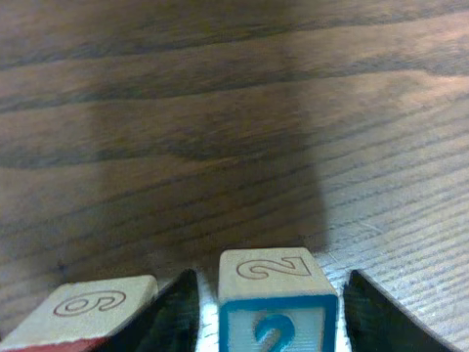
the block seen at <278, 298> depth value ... 7 centimetres
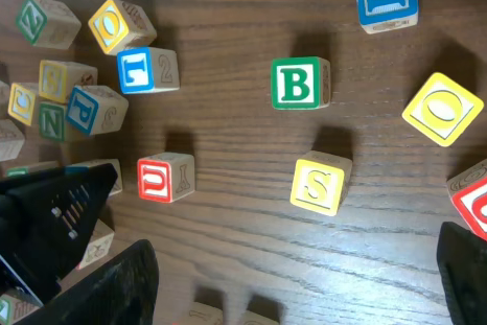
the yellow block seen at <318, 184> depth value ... 20 centimetres
